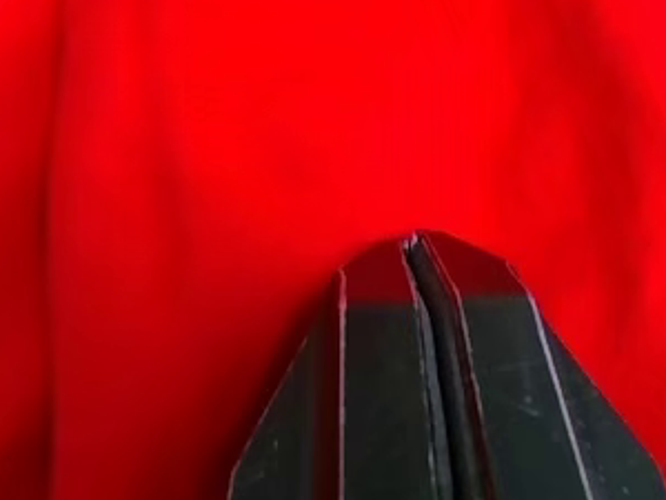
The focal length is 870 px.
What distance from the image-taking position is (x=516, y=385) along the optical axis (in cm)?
6.6

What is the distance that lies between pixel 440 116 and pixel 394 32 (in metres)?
0.013

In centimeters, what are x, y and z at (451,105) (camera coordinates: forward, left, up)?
(10.4, -1.4, 1.8)

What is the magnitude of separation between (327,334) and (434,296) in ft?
0.034

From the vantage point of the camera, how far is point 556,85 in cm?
10.4

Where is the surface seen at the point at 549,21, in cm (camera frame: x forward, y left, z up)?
(10.6, -2.7, 2.9)

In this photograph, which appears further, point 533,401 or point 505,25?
point 505,25

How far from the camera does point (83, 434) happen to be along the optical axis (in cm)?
8.5

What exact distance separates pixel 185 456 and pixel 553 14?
68 millimetres

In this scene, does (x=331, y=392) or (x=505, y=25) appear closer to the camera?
(x=331, y=392)

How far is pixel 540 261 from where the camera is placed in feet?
0.309

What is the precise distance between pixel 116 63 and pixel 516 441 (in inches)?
2.53

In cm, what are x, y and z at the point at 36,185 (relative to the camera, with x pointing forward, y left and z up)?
(9.8, 3.3, 0.7)

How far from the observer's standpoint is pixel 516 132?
103mm

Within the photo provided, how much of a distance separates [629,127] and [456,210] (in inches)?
0.88

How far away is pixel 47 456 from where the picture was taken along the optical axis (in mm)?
87

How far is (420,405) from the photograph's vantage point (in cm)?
6.6

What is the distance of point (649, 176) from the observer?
0.096 m

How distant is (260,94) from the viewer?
0.101m

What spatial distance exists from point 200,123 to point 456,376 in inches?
1.78

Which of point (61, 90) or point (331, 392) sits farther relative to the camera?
point (61, 90)
